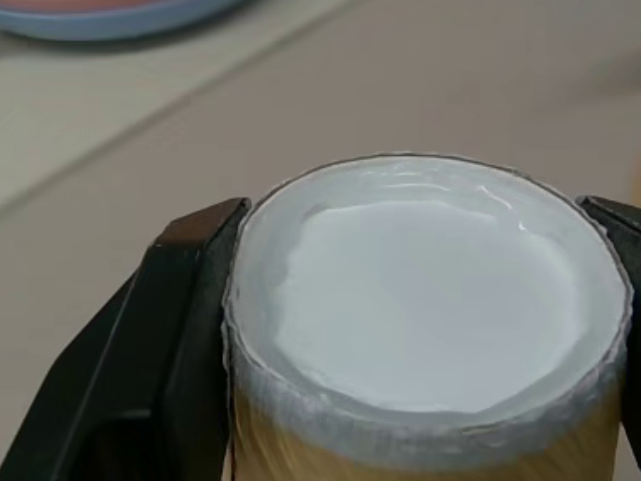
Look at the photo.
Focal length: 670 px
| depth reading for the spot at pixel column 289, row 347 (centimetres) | 7.6 |
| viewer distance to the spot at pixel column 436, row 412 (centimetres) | 6.8 |
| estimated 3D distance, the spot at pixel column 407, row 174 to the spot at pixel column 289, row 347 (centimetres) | 3.4 |
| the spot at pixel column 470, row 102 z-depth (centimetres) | 28.6 |
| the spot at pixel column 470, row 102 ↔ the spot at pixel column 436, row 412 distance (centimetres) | 23.7 |
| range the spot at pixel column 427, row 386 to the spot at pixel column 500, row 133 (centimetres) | 21.6 |
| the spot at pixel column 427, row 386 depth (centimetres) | 7.2 |
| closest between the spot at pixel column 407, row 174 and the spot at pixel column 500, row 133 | spot at pixel column 407, row 174 |
